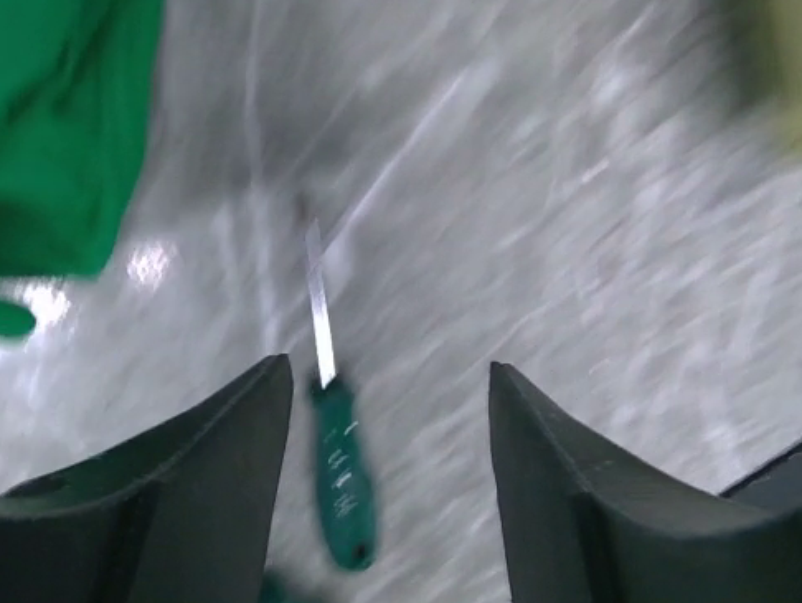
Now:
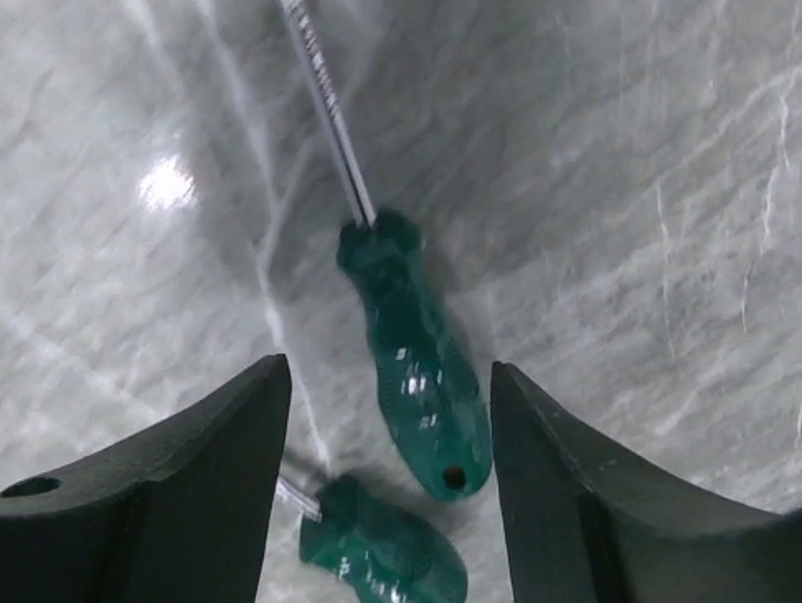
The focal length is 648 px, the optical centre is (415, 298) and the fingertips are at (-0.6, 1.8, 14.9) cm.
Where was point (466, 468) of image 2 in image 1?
[366, 546]
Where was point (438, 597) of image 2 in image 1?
out of view
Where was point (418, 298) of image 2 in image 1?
[349, 423]
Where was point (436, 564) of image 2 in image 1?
out of view
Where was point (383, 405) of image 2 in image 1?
[319, 497]
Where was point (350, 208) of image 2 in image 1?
[314, 370]
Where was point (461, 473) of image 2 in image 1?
[363, 549]
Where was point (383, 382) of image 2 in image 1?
[320, 480]
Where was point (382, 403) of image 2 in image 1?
[318, 496]
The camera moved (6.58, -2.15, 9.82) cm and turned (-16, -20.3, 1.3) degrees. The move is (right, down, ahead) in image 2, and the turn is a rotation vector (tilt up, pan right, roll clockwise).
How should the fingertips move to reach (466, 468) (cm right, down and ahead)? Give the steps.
Match in image 1: (366, 546)
Lens distortion: small
With the camera's turn undone = (366, 546) rotated by (16, 20.3, -1.3) degrees = (601, 356)
Parallax in x = 601 - 466 = 135 px
Pixels from centre = 601 - 415 = 186 px
Depth = (focal length * move right - pixels from centre * move ahead) / parallax = (648 * 6.58 - 186 * 9.82) / 135 = (4263.84 - 1826.52) / 135 = 2437.32 / 135 = 18.1 cm
Right of the camera = (x - centre x) * depth / focal length = (466 - 415) * 18.1 / 648 = 1.4 cm
Down from the camera = (y - centre y) * depth / focal length = (468 - 298) * 18.1 / 648 = 4.7 cm
From the fingertips = (right, down, depth) - fingertips = (1.4, 4.7, 18.1) - (-0.6, 1.8, 14.9) = (2.0, 2.9, 3.2) cm
Would the fingertips close on that exact spot? no
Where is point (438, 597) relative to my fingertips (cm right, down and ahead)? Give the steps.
Match in image 1: out of view, so can't triangulate
Depth by eye ≈ 20.5 cm
Right of the camera = (x - centre x) * depth / focal length = (438 - 415) * 20.5 / 648 = 0.7 cm
Down from the camera = (y - centre y) * depth / focal length = (597 - 298) * 20.5 / 648 = 9.5 cm
From the fingertips = (right, down, depth) - fingertips = (0.7, 9.5, 20.5) - (-0.6, 1.8, 14.9) = (1.3, 7.7, 5.6) cm
Would the fingertips close on that exact spot? no
